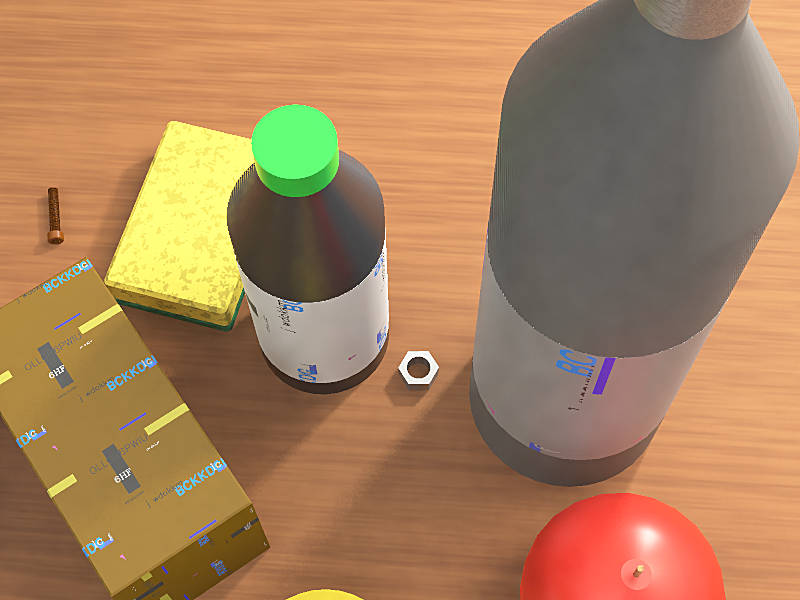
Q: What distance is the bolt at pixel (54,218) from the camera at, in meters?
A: ~0.63 m
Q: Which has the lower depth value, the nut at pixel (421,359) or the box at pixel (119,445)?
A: the box
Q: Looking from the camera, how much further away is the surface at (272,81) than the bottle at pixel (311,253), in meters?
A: ~0.19 m
